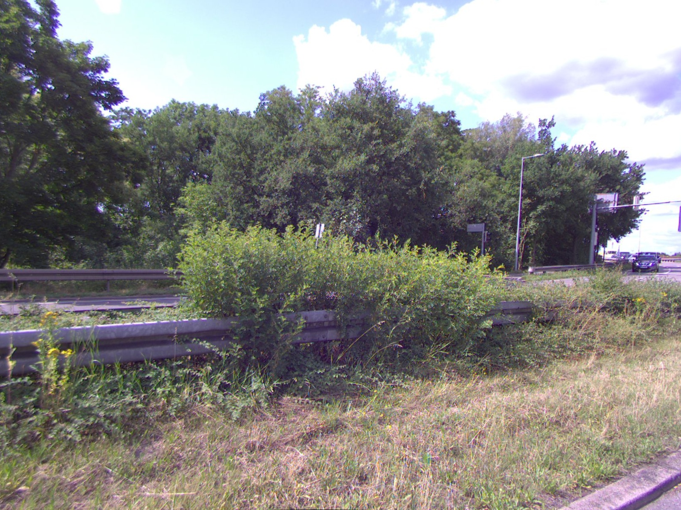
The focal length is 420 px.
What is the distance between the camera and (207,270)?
3.46 metres

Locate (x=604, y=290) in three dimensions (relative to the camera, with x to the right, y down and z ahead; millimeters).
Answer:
(4228, 560, 6941)

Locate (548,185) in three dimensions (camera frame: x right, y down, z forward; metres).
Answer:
(15.77, -5.10, 32.73)

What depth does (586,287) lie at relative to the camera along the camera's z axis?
713 cm

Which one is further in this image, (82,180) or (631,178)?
(631,178)

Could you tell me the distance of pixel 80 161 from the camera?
13093 millimetres

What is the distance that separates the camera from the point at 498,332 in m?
5.40

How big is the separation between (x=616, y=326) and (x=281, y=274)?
519 cm

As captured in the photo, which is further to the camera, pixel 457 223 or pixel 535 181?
pixel 535 181

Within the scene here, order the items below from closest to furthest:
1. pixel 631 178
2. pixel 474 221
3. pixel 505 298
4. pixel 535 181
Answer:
pixel 505 298
pixel 474 221
pixel 535 181
pixel 631 178

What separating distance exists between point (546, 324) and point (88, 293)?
38.8 ft

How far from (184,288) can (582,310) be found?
208 inches

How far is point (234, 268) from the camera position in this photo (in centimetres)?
356

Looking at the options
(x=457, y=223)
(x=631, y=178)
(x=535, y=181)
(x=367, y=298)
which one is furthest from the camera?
(x=631, y=178)

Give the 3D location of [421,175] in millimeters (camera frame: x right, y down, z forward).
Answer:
(4190, -3968, 22040)

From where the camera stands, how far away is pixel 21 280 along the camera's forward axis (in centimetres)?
1258

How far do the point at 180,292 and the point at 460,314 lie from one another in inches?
118

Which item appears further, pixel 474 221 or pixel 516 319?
pixel 474 221

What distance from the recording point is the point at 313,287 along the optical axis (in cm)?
422

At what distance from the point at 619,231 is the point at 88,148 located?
6131cm

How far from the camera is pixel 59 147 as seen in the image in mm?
12875

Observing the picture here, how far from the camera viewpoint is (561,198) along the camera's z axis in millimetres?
34203

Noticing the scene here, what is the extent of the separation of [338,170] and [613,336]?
15.8m
